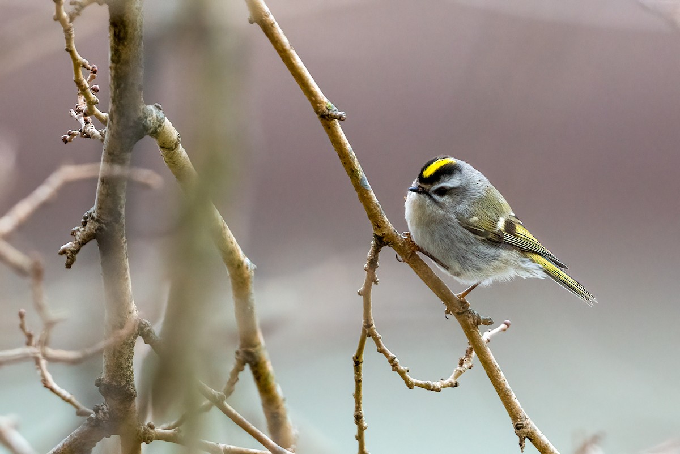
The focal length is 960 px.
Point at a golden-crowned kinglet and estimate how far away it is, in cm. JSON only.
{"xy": [476, 229], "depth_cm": 44.8}
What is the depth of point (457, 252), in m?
0.44
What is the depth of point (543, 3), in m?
0.47
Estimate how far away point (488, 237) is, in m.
0.45
